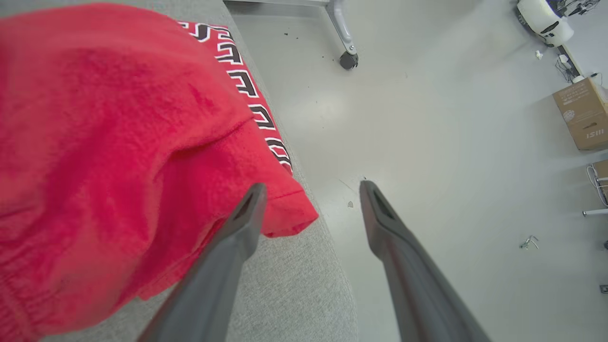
Next, the distance between point <534, 31> and point <552, 76>.
1) 0.44 m 2) 0.09 m 3) 0.26 m 4) 0.15 m
-> 1)
So how far away from us is point <552, 76> in this picture?
1) 1.87 m 2) 2.84 m 3) 4.31 m 4) 6.54 m
-> 1)
the depth at point <534, 31>?
1) 0.41 m 2) 1.94 m 3) 1.16 m 4) 0.69 m
-> 2)
